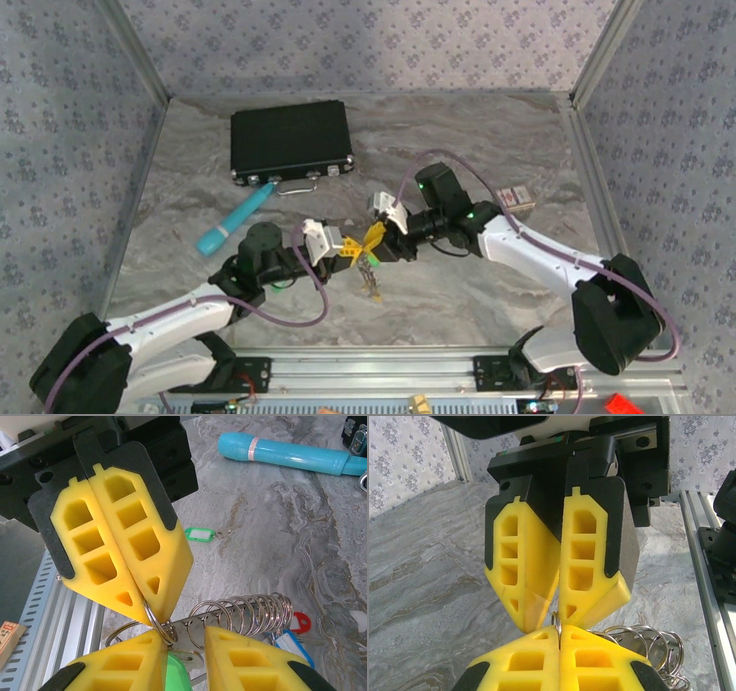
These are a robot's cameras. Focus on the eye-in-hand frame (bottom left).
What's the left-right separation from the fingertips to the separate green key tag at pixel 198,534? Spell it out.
right by two centimetres
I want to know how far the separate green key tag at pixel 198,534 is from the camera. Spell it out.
thirty-three centimetres
